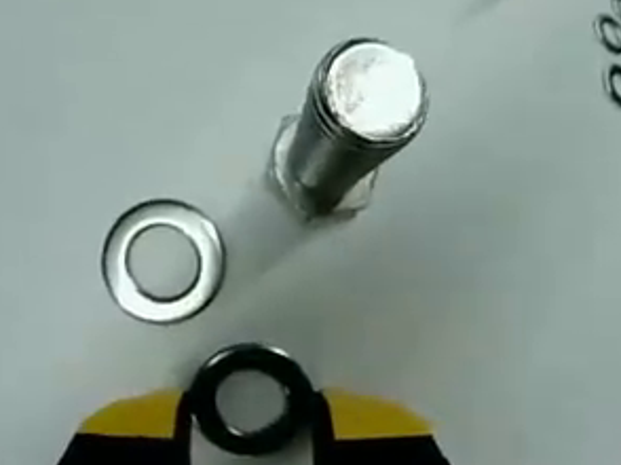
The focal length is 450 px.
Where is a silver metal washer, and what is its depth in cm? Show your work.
Pixel: (172, 214)
Endpoints: (137, 208), (191, 316)
Apparent size = sqrt((191 - 137)^2 + (316 - 208)^2) = 121 px
Physical size: about 3.6 cm
Distance from the camera = focal length * physical size / apparent size = 450 * 3.6 / 121 = 13.4 cm
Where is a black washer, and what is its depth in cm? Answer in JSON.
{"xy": [262, 358], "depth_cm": 12.4}
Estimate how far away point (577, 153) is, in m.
0.13
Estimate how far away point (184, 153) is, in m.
0.13
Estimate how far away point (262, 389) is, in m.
0.12
